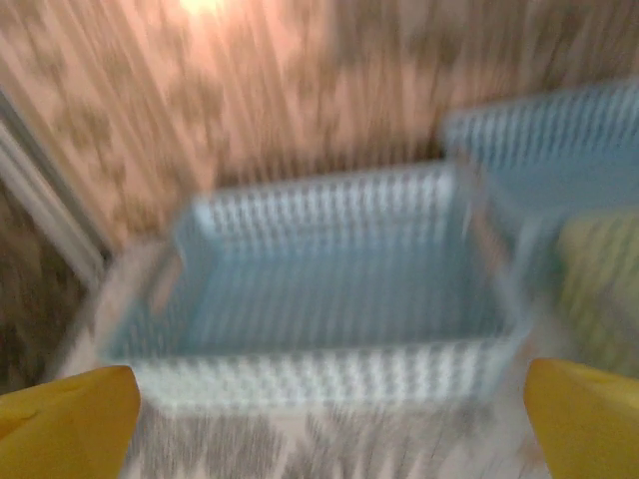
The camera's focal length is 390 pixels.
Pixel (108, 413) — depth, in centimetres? 8cm
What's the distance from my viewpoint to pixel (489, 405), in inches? 11in
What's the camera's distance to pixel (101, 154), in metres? 0.49m
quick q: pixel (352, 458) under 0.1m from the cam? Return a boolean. false
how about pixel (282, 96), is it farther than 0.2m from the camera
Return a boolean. true
